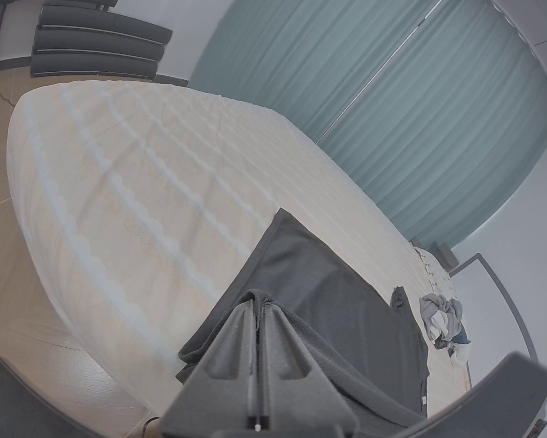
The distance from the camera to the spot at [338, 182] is 90 cm.
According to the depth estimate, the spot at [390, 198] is 156 cm from the camera.
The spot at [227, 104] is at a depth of 65 cm.
